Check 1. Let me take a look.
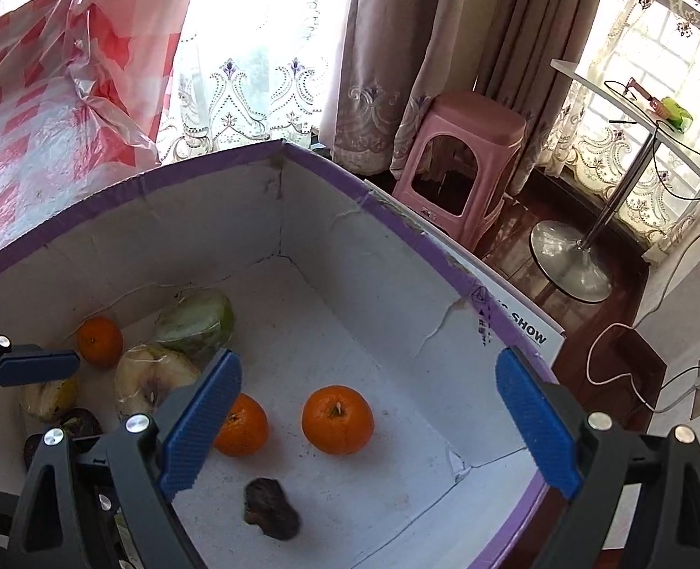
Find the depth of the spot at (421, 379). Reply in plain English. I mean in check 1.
Estimated at 21.6 cm.

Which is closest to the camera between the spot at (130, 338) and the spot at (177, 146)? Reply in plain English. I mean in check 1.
Looks like the spot at (130, 338).

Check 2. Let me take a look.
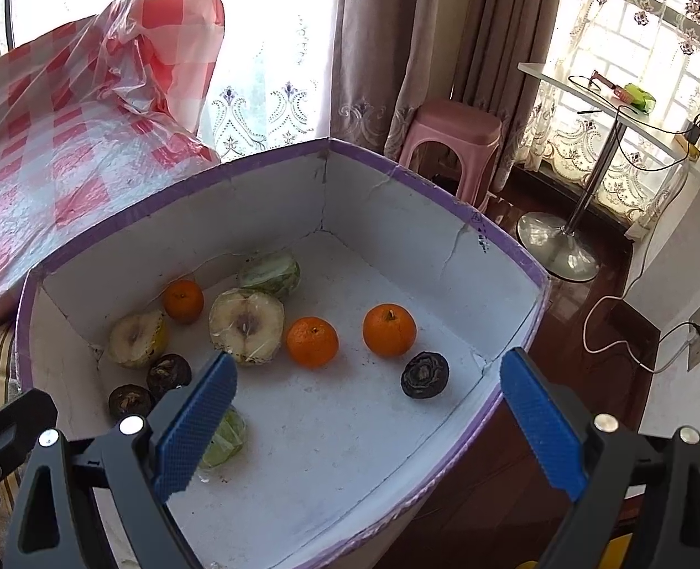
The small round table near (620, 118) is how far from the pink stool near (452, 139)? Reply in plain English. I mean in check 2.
approx 53.5 cm

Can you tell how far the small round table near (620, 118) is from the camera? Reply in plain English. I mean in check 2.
Approximately 61.2 cm.

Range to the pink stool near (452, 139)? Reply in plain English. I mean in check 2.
Its depth is about 95.8 cm.

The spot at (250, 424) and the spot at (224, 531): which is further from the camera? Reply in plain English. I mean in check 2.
Farther: the spot at (250, 424)

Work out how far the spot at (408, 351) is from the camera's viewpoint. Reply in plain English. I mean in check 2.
It's about 29.1 cm away.

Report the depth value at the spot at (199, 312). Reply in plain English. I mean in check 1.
21.4 cm from the camera.

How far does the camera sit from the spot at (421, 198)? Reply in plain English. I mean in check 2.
The camera is 27.5 cm from the spot at (421, 198).

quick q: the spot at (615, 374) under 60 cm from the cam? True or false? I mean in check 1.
False

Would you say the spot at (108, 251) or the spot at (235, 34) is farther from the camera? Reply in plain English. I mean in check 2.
The spot at (235, 34) is farther.

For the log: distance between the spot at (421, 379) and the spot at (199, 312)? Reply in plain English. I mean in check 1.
Around 15.4 cm, point to point.

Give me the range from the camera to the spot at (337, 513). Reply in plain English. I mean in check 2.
It's roughly 20.0 cm from the lens.

